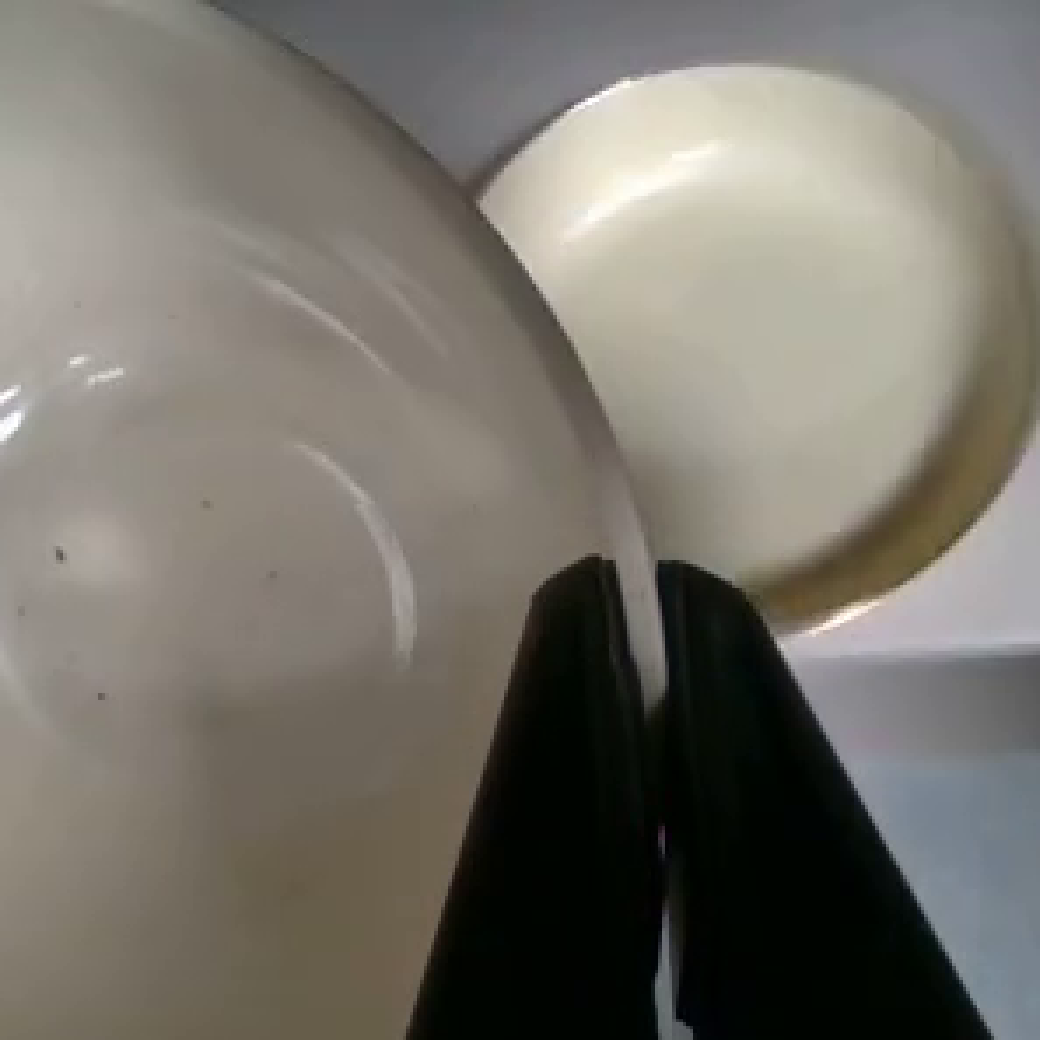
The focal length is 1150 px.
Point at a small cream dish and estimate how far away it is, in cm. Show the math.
Location: (789, 334)
Opposite edges: (683, 72), (933, 561)
Apparent span = √((933 - 683)² + (561 - 72)²) = 549 px
Actual span ≈ 13.0 cm
Depth = focal length · actual span / apparent span = 1150 · 13.0 / 549 = 27.2 cm
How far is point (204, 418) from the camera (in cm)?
16.8
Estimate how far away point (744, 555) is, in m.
0.264
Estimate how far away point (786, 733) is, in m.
0.094
